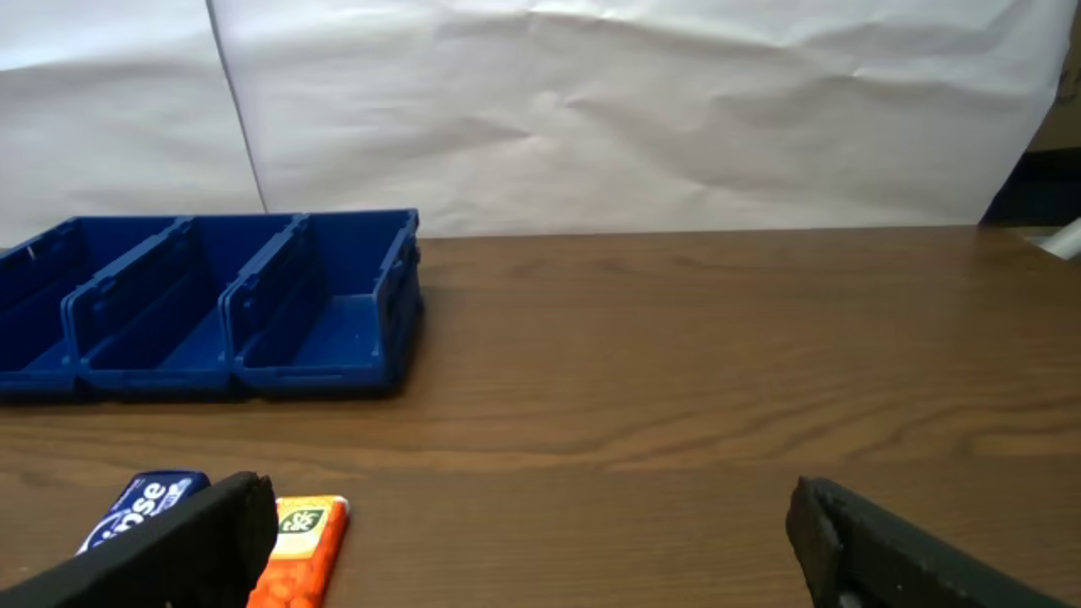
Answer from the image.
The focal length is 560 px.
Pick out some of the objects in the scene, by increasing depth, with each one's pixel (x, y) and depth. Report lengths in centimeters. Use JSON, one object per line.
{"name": "orange snack package", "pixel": [311, 529], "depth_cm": 27.3}
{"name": "dark blue package", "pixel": [147, 495], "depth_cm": 28.0}
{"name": "blue plastic bin", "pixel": [151, 320], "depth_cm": 40.9}
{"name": "blue plastic bin", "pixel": [39, 272], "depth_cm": 42.3}
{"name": "blue plastic bin", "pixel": [333, 301], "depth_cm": 49.1}
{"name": "white paper sheet", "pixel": [108, 107], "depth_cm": 53.3}
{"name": "white paper sheet", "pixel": [483, 117], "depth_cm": 54.2}

